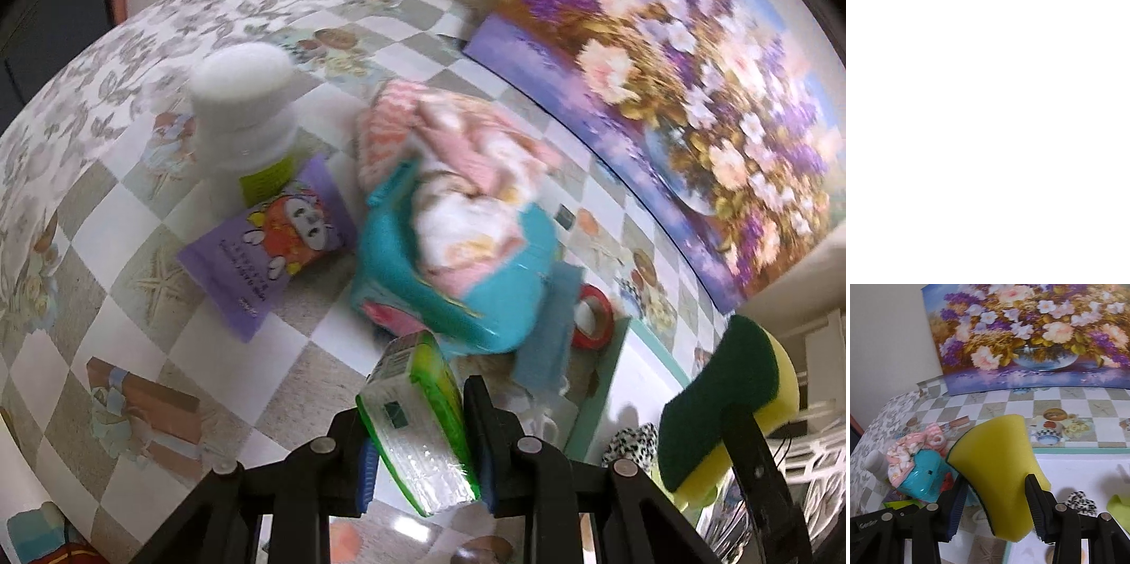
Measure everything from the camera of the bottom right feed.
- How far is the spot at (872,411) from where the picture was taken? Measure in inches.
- Depth: 37 in.
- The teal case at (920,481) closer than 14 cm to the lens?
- No.
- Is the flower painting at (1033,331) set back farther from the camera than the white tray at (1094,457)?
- Yes.
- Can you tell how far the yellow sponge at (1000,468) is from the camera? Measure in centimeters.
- 10 cm, roughly.
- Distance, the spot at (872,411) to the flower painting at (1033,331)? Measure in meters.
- Around 1.17 m, point to point.
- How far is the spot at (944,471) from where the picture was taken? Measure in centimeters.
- Roughly 24 cm.
